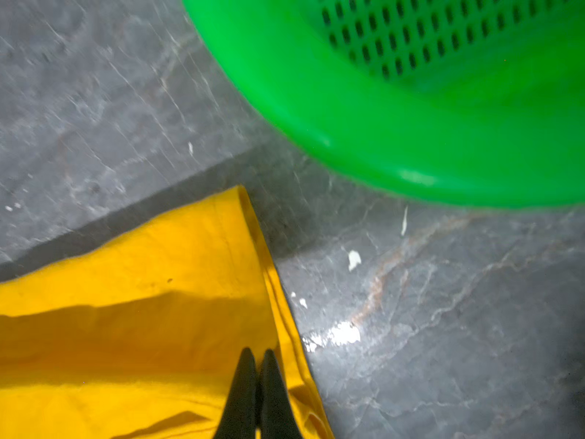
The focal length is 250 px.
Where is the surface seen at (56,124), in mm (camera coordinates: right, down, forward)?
(-150, -56, 140)

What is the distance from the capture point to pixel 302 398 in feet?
0.503

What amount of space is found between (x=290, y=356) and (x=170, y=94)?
163 mm

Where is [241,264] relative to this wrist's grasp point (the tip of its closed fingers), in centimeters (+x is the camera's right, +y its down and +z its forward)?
(-2.0, -2.6, 4.7)

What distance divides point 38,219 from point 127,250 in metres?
0.069

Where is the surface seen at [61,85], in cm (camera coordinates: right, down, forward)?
(-14.3, -7.8, 13.7)

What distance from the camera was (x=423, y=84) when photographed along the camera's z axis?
12.8 centimetres

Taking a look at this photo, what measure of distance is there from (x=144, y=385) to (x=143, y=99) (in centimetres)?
16.8

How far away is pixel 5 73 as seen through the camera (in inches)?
5.34

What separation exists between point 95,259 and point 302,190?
13.9 centimetres

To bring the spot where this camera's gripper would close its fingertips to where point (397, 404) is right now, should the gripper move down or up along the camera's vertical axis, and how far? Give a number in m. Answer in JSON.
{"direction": "down", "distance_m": 0.055}

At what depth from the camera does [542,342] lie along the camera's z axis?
15.2 centimetres

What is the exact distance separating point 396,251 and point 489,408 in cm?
10.2

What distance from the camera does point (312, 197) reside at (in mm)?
144

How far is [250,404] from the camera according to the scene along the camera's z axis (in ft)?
0.219

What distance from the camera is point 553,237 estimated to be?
14.5 cm

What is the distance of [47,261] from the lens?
150mm

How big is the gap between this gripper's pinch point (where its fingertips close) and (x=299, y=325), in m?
0.061

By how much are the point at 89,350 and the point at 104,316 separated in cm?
2.7

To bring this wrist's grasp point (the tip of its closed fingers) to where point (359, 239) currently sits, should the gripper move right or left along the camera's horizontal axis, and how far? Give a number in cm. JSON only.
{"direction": "right", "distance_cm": 4.8}

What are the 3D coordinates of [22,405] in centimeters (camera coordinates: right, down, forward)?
(-19.8, 12.8, 15.8)

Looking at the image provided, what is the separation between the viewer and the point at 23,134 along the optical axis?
0.140 meters
